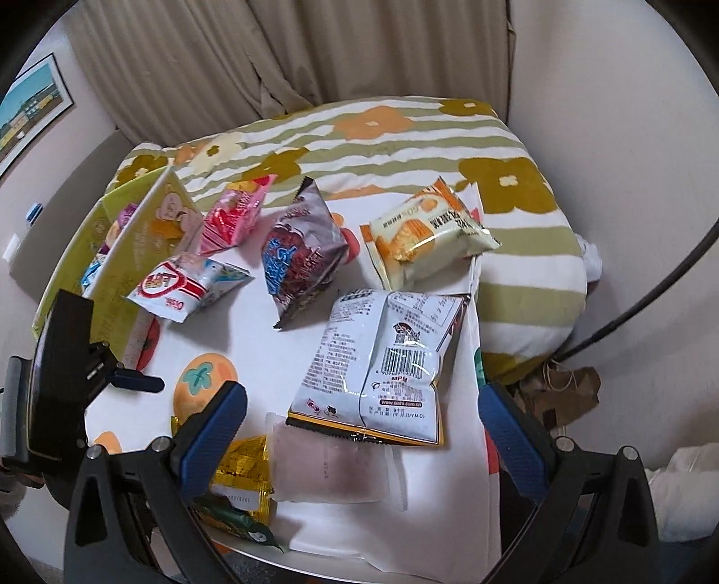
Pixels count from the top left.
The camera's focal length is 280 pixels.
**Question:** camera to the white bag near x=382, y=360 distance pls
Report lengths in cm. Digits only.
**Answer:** 19.4

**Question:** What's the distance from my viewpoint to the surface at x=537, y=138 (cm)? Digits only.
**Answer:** 82.0

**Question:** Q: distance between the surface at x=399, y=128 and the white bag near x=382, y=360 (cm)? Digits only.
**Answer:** 94.8

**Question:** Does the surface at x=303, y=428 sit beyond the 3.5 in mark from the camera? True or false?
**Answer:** True

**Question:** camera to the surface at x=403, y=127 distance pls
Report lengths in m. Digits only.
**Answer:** 0.848

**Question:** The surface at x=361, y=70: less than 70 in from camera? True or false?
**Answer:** True

